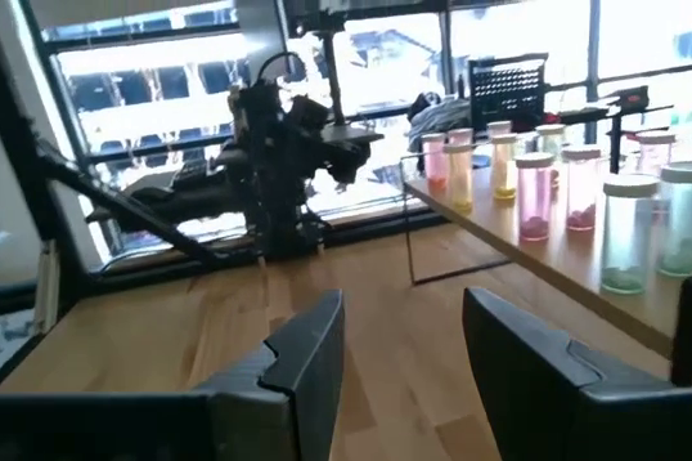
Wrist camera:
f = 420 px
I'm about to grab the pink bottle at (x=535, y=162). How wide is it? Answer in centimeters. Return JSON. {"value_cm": 2.3}
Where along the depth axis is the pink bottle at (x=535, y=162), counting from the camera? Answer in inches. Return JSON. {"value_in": 11.5}
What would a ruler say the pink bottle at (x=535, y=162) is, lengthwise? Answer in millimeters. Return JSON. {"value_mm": 65}
